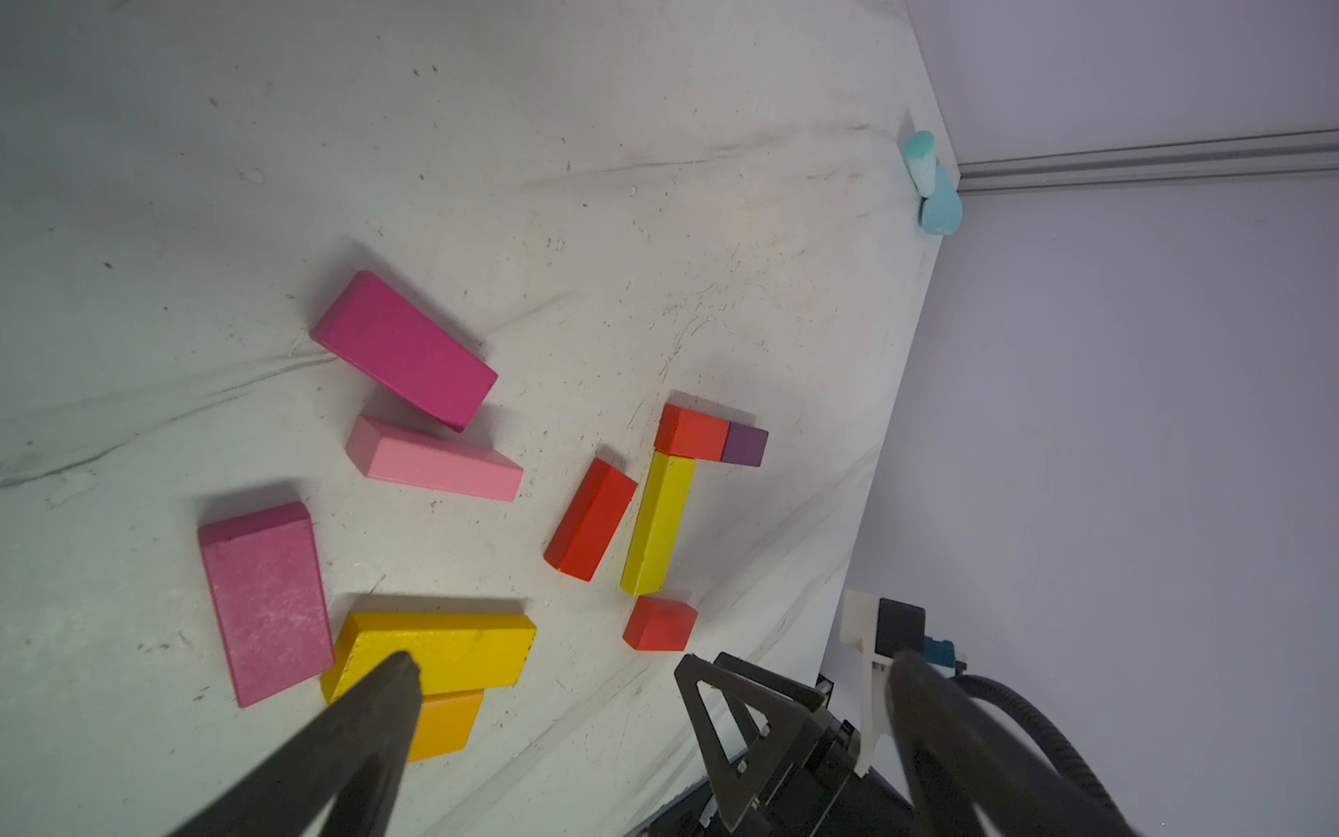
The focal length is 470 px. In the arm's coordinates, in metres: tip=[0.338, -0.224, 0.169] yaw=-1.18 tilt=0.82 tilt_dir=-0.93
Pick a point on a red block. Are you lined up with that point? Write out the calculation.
Red block: at (588, 527)
Where the gripper would land if lowered straight down: (423, 489)
Error right in the picture ~ 0.086 m
Error up in the picture ~ -0.056 m
Picture right, in the arm's axes = (cos(yaw), sin(yaw)) = (cos(-1.18), sin(-1.18)) = (0.381, -0.925)
Picture up, in the arm's axes = (-sin(yaw), cos(yaw)) = (0.925, 0.381)
Move = error right * picture right + error up * picture up = 0.086 * (0.381, -0.925) + (-0.056) * (0.925, 0.381) = (-0.019, -0.101) m
Goal = tip + move = (0.338, -0.224) + (-0.019, -0.101) = (0.319, -0.325) m
Distance to move = sqrt((-0.019)**2 + (-0.101)**2) = 0.103 m
Lined up (within 0.02 m)? 0.103 >= 0.02, so no
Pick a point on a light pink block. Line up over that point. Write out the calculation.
Light pink block: at (406, 457)
Where the gripper would land if lowered straight down: (423, 489)
Error right in the picture ~ -0.004 m
Error up in the picture ~ 0.012 m
Picture right, in the arm's axes = (cos(yaw), sin(yaw)) = (cos(-1.18), sin(-1.18)) = (0.381, -0.925)
Picture up, in the arm's axes = (-sin(yaw), cos(yaw)) = (0.925, 0.381)
Move = error right * picture right + error up * picture up = -0.004 * (0.381, -0.925) + 0.012 * (0.925, 0.381) = (0.010, 0.008) m
Goal = tip + move = (0.338, -0.224) + (0.010, 0.008) = (0.348, -0.216) m
Distance to move = sqrt(0.010**2 + 0.008**2) = 0.013 m
Lined up before the move (within 0.02 m)? 0.013 < 0.02, so yes
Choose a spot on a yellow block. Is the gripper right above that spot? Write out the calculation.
Yellow block: at (671, 469)
Where the gripper would land if lowered straight down: (423, 489)
Error right in the picture ~ 0.155 m
Error up in the picture ~ -0.044 m (measured parallel to the ground, though from here the point appears above the landing spot)
Picture right, in the arm's axes = (cos(yaw), sin(yaw)) = (cos(-1.18), sin(-1.18)) = (0.381, -0.925)
Picture up, in the arm's axes = (-sin(yaw), cos(yaw)) = (0.925, 0.381)
Move = error right * picture right + error up * picture up = 0.155 * (0.381, -0.925) + (-0.044) * (0.925, 0.381) = (0.018, -0.160) m
Goal = tip + move = (0.338, -0.224) + (0.018, -0.160) = (0.356, -0.384) m
Distance to move = sqrt(0.018**2 + (-0.160)**2) = 0.161 m
Lined up (within 0.02 m)? 0.161 >= 0.02, so no
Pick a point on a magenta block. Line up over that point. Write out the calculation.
Magenta block: at (258, 550)
Where the gripper would land if lowered straight down: (423, 489)
Error right in the picture ~ -0.048 m
Error up in the picture ~ -0.009 m
Picture right, in the arm's axes = (cos(yaw), sin(yaw)) = (cos(-1.18), sin(-1.18)) = (0.381, -0.925)
Picture up, in the arm's axes = (-sin(yaw), cos(yaw)) = (0.925, 0.381)
Move = error right * picture right + error up * picture up = -0.048 * (0.381, -0.925) + (-0.009) * (0.925, 0.381) = (-0.027, 0.041) m
Goal = tip + move = (0.338, -0.224) + (-0.027, 0.041) = (0.311, -0.183) m
Distance to move = sqrt((-0.027)**2 + 0.041**2) = 0.049 m
Lined up before the move (within 0.02 m)? 0.049 >= 0.02, so no
